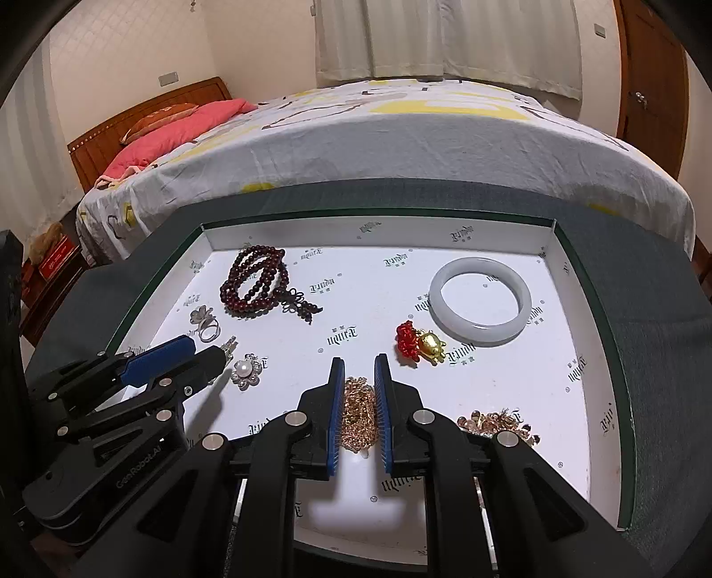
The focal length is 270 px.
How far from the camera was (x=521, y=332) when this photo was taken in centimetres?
14.6

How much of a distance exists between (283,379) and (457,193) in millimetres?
281

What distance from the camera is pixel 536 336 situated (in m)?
0.141

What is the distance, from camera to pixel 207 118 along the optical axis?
0.976 metres

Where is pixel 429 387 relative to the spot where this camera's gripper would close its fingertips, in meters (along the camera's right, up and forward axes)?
(0.035, -0.010, 0.006)

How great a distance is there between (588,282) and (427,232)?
12.4 cm

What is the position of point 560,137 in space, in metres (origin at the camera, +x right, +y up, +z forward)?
(0.272, 0.218, 0.245)

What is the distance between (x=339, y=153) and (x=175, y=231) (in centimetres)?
28.9

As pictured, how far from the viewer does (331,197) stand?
33.2cm

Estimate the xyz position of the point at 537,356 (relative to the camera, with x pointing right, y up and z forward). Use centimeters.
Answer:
(10.4, -3.4, 13.3)

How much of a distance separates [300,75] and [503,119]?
1777 millimetres

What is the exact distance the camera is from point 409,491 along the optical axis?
3.94 inches

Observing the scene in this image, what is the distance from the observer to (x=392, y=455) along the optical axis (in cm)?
6.5

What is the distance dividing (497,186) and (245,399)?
36.3 cm

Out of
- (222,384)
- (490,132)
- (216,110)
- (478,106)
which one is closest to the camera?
(222,384)

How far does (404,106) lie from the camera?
1.222ft

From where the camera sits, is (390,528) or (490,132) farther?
(490,132)

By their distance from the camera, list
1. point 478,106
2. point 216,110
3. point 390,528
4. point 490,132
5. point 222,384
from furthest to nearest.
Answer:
1. point 216,110
2. point 478,106
3. point 490,132
4. point 222,384
5. point 390,528

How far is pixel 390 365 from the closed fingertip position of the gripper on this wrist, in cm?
2.4

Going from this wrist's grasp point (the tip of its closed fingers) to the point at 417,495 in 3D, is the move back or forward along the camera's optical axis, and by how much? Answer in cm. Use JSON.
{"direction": "back", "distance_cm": 3.1}

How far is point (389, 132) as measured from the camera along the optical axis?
0.328 m

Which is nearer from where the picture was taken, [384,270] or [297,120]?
[384,270]

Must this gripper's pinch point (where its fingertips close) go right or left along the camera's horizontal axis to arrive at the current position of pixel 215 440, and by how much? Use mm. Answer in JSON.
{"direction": "left", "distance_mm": 43}

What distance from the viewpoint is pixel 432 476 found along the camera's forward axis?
0.055m

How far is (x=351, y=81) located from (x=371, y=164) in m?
1.499

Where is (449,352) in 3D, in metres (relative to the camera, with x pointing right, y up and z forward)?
(0.051, -0.031, 0.147)

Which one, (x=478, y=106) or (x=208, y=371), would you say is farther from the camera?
(x=478, y=106)
